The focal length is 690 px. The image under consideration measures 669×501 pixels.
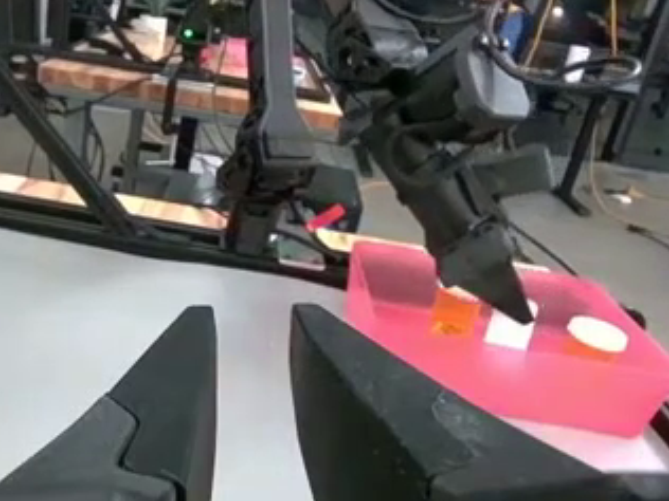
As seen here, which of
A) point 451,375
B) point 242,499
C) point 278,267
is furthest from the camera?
point 278,267

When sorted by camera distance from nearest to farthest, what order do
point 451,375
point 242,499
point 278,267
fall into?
point 242,499 → point 451,375 → point 278,267

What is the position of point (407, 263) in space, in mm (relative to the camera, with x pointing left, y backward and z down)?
(-73, -761, 13)

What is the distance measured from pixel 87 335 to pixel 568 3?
12.052 ft

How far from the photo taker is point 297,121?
701 mm

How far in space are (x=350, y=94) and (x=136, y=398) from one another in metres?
0.540

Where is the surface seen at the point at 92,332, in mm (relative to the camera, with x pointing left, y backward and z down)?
(226, -619, 78)

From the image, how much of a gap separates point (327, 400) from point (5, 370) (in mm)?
527

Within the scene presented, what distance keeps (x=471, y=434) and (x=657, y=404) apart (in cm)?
61.8

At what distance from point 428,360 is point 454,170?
16.4 centimetres

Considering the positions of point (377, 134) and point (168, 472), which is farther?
point (377, 134)

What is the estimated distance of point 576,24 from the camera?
378.0 cm

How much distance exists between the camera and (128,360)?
59.1cm

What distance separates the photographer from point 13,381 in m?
0.529

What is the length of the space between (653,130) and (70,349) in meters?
4.244

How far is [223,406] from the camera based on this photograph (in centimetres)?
55.9

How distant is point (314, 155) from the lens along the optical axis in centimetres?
70.4

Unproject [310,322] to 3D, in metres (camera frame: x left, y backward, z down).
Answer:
(0.004, -0.104, 0.011)

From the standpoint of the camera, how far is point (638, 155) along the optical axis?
4314 millimetres

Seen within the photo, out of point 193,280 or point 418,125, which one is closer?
point 418,125

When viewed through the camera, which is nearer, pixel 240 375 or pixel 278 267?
pixel 240 375

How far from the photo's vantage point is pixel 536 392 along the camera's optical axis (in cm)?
62.6

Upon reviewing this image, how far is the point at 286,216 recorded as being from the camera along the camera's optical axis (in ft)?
2.736
